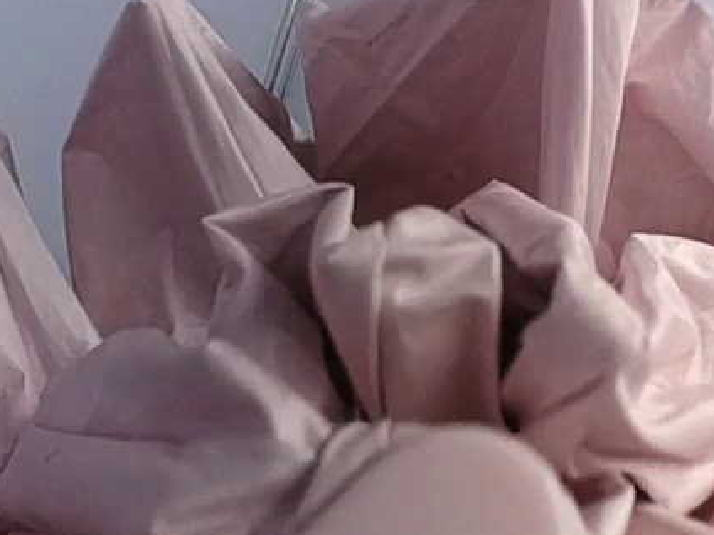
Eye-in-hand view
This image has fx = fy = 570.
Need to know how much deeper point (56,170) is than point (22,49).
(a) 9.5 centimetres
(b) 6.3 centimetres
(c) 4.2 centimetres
(a)
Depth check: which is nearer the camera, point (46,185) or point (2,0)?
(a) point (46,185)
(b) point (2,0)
(b)
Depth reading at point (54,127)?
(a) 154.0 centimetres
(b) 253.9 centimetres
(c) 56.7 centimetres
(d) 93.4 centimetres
(c)
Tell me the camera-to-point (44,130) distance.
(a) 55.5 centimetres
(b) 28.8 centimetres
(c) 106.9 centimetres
(a)
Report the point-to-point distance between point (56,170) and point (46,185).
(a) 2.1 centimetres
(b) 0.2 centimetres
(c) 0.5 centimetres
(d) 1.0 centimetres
(a)
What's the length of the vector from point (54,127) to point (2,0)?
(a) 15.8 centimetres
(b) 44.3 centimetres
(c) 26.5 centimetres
(a)
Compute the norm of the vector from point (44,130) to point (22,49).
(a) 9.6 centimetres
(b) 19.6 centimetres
(a)
